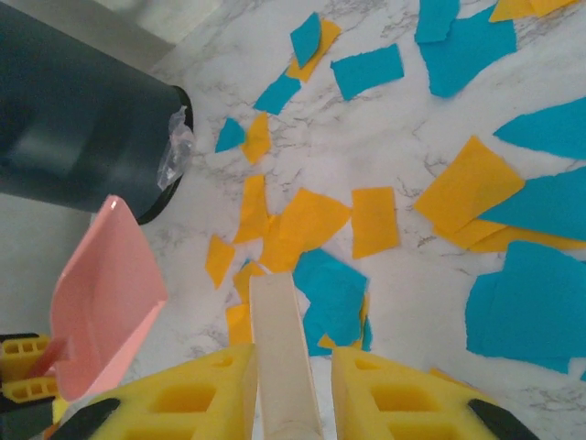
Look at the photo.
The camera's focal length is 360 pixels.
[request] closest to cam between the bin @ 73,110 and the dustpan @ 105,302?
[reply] dustpan
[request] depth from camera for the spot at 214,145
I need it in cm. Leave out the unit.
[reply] 47.2
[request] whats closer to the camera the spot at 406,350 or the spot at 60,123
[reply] spot at 406,350
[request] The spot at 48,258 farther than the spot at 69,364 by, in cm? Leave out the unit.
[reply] 42.9
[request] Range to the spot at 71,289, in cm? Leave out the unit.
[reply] 34.0
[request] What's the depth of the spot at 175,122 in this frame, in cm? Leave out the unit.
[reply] 49.7
